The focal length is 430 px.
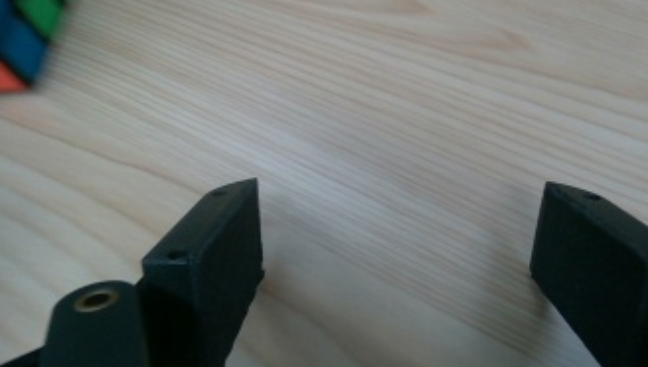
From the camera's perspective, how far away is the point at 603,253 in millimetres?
69

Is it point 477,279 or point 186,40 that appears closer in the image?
point 477,279

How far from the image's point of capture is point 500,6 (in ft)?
0.484

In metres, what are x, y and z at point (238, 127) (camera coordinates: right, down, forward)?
(-0.025, -0.017, 0.131)

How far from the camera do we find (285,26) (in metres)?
0.151

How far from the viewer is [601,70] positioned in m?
0.131

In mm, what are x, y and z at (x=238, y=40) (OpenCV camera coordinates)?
(-29, -49, 149)

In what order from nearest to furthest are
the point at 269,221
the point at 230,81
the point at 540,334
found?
the point at 540,334
the point at 269,221
the point at 230,81

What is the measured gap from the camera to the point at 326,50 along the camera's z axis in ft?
0.471

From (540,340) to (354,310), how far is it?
43 millimetres

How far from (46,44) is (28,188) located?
5.5 cm

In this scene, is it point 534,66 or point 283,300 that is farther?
point 534,66

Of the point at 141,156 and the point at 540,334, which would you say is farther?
the point at 141,156

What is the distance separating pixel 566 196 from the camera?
0.079m

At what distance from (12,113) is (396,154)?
0.394 ft

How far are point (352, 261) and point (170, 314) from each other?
0.181 feet

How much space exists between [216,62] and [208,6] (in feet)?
0.092

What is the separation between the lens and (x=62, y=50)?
154 mm

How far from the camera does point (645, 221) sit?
0.106m

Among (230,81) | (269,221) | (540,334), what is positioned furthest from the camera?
(230,81)

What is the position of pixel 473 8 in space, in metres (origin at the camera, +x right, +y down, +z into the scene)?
(0.052, -0.061, 0.148)

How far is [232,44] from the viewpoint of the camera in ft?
0.487
